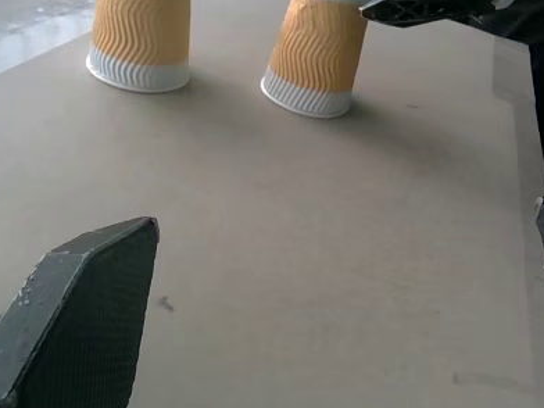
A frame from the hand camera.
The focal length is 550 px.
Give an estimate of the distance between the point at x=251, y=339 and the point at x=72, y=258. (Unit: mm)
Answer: 157 millimetres
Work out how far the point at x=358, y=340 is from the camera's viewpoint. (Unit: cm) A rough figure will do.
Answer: 24 centimetres
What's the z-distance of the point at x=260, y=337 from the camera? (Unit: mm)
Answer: 225 millimetres
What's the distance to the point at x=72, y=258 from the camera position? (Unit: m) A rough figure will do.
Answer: 0.08 metres
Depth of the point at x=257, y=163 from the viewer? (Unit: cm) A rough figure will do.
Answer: 33 centimetres
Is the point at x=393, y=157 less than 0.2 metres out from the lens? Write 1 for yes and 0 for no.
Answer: 0
